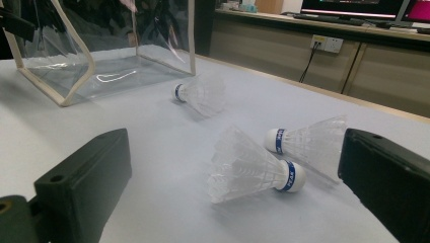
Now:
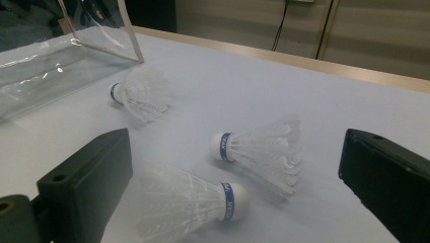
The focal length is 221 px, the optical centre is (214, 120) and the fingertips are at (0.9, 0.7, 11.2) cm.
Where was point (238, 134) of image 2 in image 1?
[291, 130]
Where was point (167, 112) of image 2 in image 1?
[221, 113]
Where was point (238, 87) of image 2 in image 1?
[280, 104]
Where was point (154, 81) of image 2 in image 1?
[214, 86]
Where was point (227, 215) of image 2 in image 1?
[289, 183]
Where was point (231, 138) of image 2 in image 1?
[286, 132]
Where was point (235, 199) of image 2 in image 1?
[296, 172]
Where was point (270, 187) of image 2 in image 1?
[317, 177]
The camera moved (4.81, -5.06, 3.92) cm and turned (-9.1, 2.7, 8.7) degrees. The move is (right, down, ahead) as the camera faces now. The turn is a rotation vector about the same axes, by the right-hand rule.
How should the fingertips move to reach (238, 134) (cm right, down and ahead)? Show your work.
In image 1: (291, 130)
Lens distortion: small
Without the rotation = (291, 130) rotated by (9.1, -2.7, -8.7) degrees = (278, 84)
Parallax in y = 84 − 134 = -50 px
Pixels from centre = 84 − 120 = -36 px
Depth = (focal length × move down − pixels from centre × move ahead) ÷ parallax = (221 × (-5.06) − (-36) × 3.92) ÷ (-50) = (-1118.26 − (-141.12)) ÷ (-50) = -977.14 ÷ (-50) = 19.5 cm
Right of the camera = (x − centre x) × depth ÷ focal length = (238 − 214) × 19.5 ÷ 221 = 2.1 cm
Down from the camera = (y − centre y) × depth ÷ focal length = (134 − 120) × 19.5 ÷ 221 = 1.2 cm
Offset = (right, down, depth) − fingertips = (2.1, 1.2, 19.5) − (0.9, 0.7, 11.2) = (1.2, 0.5, 8.3) cm
Between the fingers? no
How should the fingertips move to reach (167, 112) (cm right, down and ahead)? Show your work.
In image 1: (221, 113)
Lens distortion: small
Without the rotation = (221, 113) rotated by (9.1, -2.7, -8.7) degrees = (207, 77)
Parallax in x = 207 − 167 = 40 px
Pixels from centre = 207 − 214 = -7 px
Depth = (focal length × move right − pixels from centre × move ahead) ÷ parallax = (221 × 4.81 − (-7) × 3.92) ÷ 40 = (1063.01 − (-27.44)) ÷ 40 = 1090.45 ÷ 40 = 27.3 cm
Right of the camera = (x − centre x) × depth ÷ focal length = (167 − 214) × 27.3 ÷ 221 = -5.8 cm
Down from the camera = (y − centre y) × depth ÷ focal length = (112 − 120) × 27.3 ÷ 221 = -1.0 cm
Offset = (right, down, depth) − fingertips = (-5.8, -1.0, 27.3) − (0.9, 0.7, 11.2) = (-6.7, -1.7, 16.1) cm
Between the fingers? no
